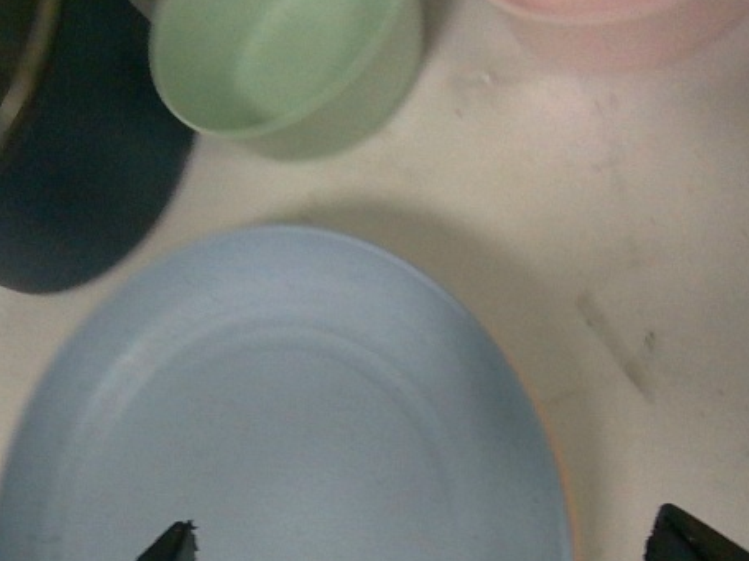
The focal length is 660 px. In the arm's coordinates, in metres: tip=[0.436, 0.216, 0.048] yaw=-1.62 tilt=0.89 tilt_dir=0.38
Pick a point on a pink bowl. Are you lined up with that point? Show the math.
Pink bowl: pixel (581, 22)
Spot straight below the gripper: (523, 541)
Error right in the picture: about 0.030 m
Error up in the picture: about 0.152 m
Picture right, in the arm's axes = (cos(yaw), sin(yaw)) = (cos(-1.62), sin(-1.62)) = (-0.049, -0.999)
Picture up, in the arm's axes = (-sin(yaw), cos(yaw)) = (0.999, -0.049)
Move = error right * picture right + error up * picture up = 0.030 * (-0.049, -0.999) + 0.152 * (0.999, -0.049) = (0.150, -0.037) m
New position = tip + move = (0.436, 0.216) + (0.150, -0.037) = (0.586, 0.179) m
Length of the move = sqrt(0.150^2 + (-0.037)^2) = 0.154 m
Lined up (within 0.02 m)? 0.154 >= 0.02, so no
